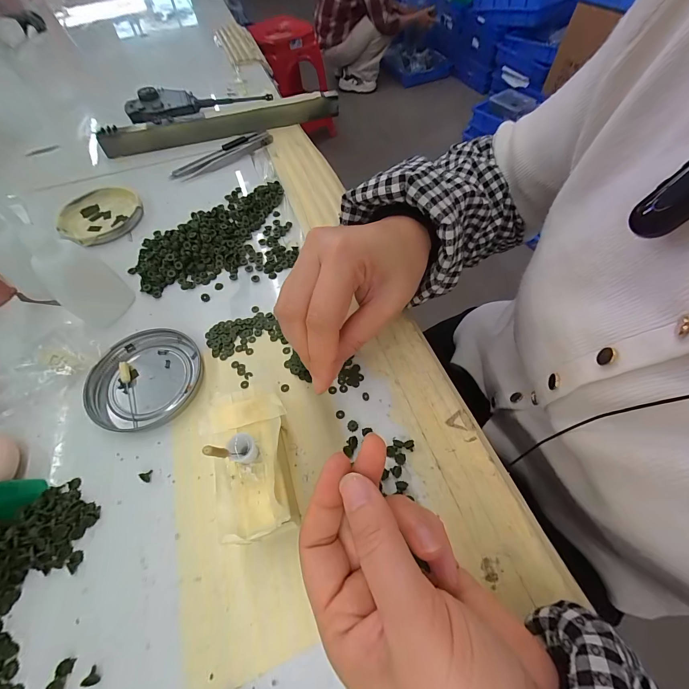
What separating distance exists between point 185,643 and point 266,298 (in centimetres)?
22.3

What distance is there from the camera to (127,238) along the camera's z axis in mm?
321

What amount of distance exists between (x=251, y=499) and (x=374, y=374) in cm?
11.5

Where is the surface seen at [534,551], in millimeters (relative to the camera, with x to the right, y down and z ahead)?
(105, 114, 177)

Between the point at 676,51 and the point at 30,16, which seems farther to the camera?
the point at 30,16

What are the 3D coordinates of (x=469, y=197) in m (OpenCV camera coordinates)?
(0.095, -0.112, 0.243)

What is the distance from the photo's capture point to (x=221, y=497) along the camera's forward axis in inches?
6.58

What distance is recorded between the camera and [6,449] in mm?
212

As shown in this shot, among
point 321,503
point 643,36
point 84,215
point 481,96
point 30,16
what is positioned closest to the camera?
point 321,503

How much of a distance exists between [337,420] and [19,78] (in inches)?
40.84

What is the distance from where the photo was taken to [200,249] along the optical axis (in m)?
0.29

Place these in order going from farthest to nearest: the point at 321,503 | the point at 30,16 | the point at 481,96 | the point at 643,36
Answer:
the point at 481,96 → the point at 30,16 → the point at 643,36 → the point at 321,503

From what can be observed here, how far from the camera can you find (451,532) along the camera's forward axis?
0.603 ft

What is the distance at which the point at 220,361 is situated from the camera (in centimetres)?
24.6

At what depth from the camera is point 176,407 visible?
22.6cm

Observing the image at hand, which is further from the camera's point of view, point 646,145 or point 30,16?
point 30,16

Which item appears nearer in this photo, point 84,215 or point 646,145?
point 646,145

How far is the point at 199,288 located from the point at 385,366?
17.8 centimetres

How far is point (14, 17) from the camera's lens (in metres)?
0.65

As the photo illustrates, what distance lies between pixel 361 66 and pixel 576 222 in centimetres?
262.4

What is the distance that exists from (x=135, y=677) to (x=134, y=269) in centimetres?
28.7

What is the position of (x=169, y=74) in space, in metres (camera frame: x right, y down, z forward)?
(-0.482, -0.742, 0.881)

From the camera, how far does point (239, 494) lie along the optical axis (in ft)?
0.55
